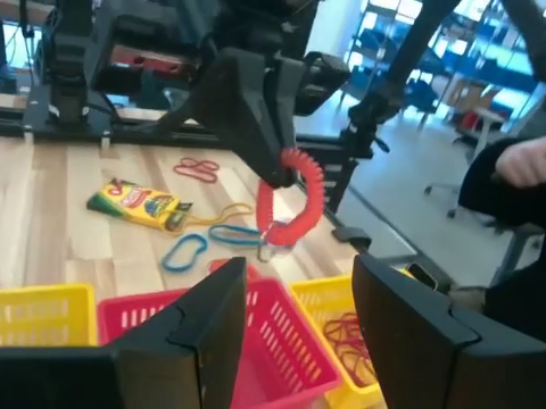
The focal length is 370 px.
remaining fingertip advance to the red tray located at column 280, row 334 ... 16.7 cm.
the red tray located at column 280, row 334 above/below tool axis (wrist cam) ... Down: 15.8 cm.
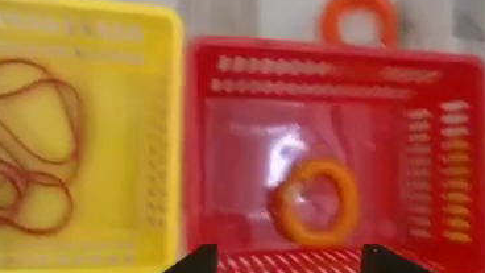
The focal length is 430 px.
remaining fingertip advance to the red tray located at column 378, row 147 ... 15.6 cm.
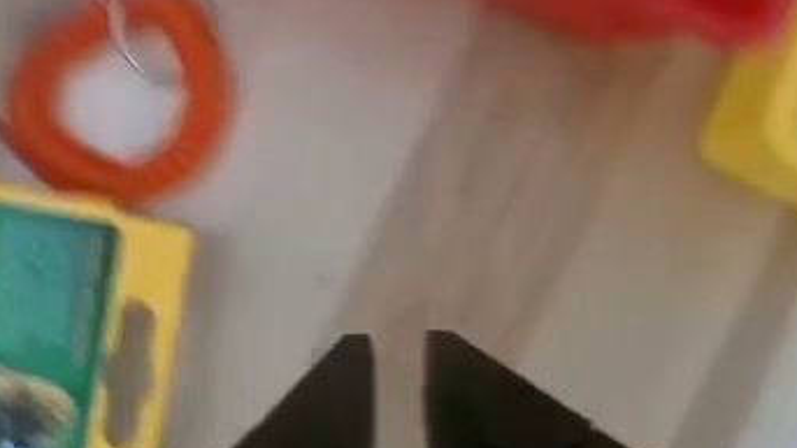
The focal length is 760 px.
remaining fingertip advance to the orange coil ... 8.7 cm.
